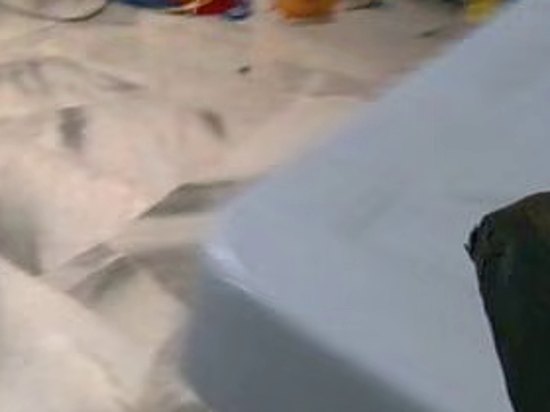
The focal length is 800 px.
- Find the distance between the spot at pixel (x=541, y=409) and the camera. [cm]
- around 9 centimetres
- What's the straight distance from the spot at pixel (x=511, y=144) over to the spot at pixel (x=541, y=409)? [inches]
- around 5 inches
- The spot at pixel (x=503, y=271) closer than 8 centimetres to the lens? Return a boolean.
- false
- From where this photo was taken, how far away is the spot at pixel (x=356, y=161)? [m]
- around 0.20 metres
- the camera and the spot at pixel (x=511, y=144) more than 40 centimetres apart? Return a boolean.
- false
